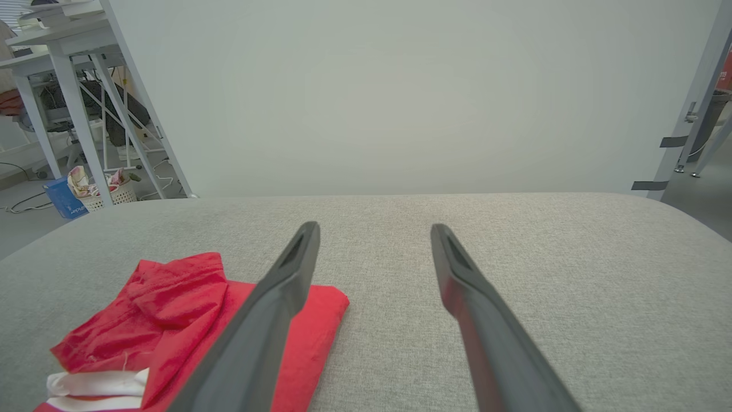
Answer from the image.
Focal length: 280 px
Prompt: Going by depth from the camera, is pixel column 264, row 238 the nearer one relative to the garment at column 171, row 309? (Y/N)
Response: N.

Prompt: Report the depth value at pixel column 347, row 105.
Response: 614 millimetres.

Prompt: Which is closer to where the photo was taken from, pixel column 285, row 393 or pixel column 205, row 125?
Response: Pixel column 285, row 393.

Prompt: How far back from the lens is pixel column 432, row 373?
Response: 200 millimetres.

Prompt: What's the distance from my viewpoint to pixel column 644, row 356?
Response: 193 millimetres.

